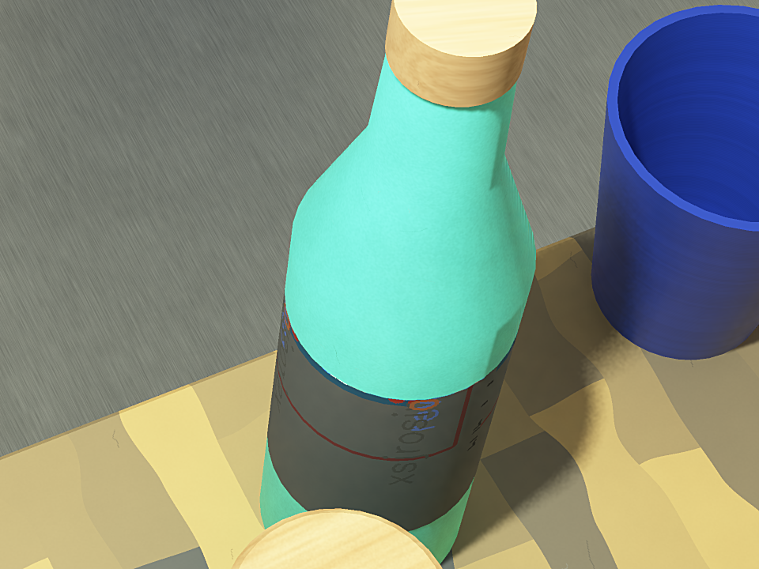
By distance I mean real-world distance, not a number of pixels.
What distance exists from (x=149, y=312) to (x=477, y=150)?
38.74 inches

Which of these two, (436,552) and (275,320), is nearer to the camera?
(436,552)

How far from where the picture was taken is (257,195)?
1.505 meters

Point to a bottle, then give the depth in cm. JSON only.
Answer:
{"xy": [406, 283], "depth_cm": 50.6}

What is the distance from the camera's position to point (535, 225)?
1.515 meters

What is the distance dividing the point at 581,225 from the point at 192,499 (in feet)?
2.957

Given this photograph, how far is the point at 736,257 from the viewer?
0.621 meters

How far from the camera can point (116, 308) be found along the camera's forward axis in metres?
1.446

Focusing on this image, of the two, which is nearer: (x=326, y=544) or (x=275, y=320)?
(x=326, y=544)

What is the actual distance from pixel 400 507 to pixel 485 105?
0.157 meters

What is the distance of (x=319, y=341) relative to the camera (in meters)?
0.532

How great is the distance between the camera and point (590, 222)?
1.521 m

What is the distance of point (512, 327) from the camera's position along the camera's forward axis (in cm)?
53.5

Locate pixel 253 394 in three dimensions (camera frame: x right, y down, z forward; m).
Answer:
(-0.038, 0.033, 0.666)

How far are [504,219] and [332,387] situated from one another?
0.221 feet

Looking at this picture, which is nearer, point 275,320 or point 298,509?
point 298,509

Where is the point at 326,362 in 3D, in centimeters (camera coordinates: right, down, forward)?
(-1.3, 1.9, 53.7)

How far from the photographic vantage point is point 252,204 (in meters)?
1.501
